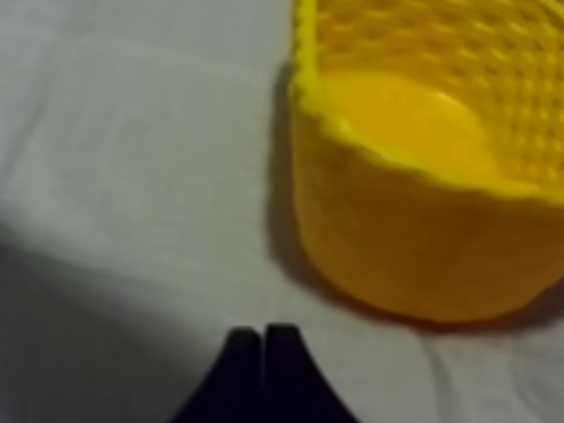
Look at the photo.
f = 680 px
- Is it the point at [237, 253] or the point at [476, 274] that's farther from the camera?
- the point at [237, 253]
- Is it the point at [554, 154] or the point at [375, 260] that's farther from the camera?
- the point at [554, 154]
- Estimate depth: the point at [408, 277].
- 28.1 cm
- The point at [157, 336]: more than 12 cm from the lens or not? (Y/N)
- Y
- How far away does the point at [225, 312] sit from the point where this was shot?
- 30.0 cm
